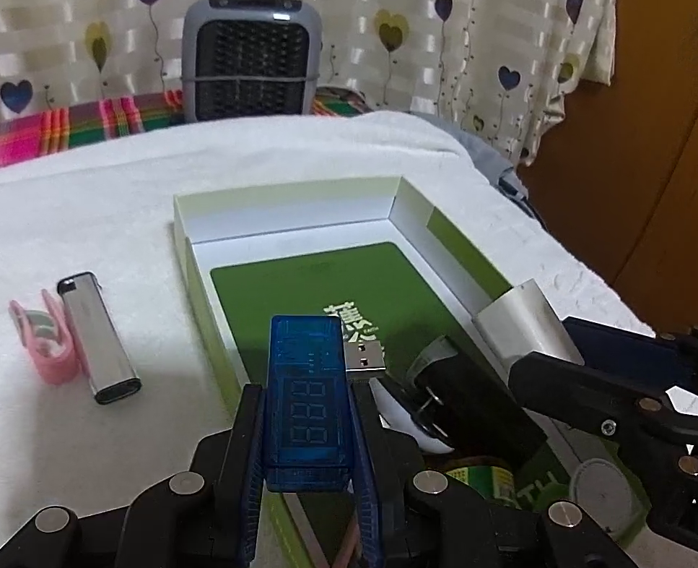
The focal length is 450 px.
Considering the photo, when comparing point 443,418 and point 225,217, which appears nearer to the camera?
point 443,418

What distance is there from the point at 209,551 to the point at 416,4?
2.553 ft

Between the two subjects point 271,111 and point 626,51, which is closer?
point 271,111

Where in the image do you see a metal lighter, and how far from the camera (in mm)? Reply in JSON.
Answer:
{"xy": [96, 340], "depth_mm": 177}

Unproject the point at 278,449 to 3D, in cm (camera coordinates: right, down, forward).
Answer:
(-1.6, 3.9, 9.8)

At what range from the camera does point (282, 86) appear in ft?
1.140

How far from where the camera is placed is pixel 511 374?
132 mm

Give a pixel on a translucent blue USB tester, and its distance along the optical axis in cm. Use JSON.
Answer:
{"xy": [307, 397], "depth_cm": 10.9}

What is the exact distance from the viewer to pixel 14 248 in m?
0.209

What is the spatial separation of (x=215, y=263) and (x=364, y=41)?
0.622 m

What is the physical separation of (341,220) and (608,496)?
216 millimetres

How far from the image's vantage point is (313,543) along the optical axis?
0.457ft

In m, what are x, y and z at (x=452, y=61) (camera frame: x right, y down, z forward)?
(0.219, -0.448, 0.806)

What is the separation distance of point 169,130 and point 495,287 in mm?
276

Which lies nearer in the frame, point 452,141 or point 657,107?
point 452,141

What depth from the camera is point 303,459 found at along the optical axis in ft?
0.315

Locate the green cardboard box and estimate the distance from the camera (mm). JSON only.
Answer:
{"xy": [289, 201], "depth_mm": 252}

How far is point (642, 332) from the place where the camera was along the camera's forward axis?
0.270 m

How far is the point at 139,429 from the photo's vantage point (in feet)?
0.523

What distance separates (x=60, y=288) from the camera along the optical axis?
192 mm
